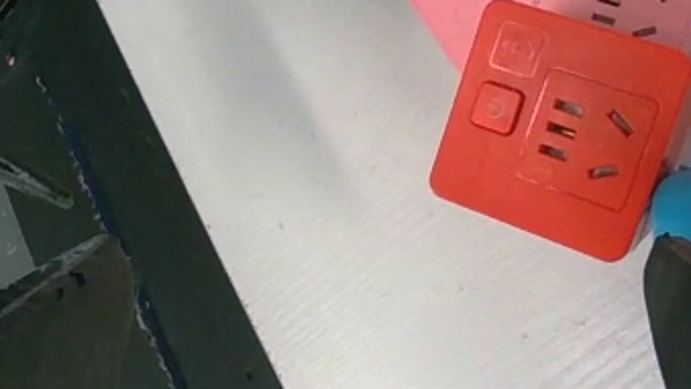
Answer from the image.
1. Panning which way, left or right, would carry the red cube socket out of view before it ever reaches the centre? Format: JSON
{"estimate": "left"}
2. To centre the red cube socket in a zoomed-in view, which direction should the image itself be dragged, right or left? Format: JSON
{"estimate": "left"}
